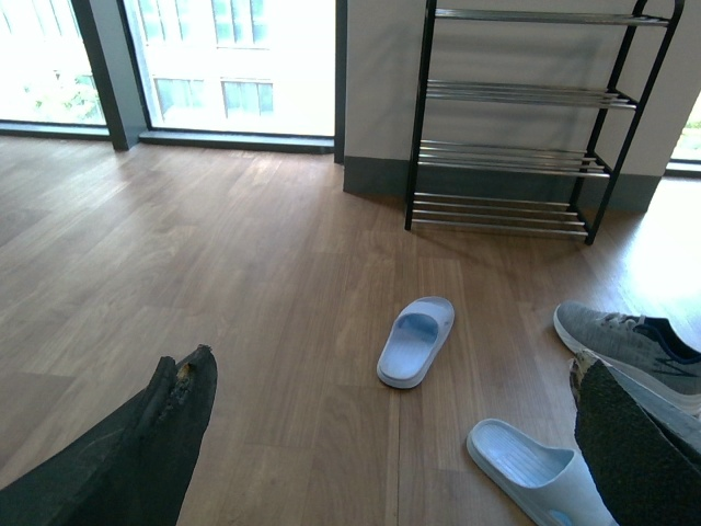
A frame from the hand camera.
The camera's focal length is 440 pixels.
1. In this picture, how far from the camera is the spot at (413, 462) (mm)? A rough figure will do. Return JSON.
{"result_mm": 605}
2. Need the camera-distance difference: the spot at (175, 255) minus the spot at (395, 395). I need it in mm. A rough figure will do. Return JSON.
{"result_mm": 328}
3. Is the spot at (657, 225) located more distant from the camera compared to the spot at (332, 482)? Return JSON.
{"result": true}
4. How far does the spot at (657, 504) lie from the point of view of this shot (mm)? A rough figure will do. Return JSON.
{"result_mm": 74}
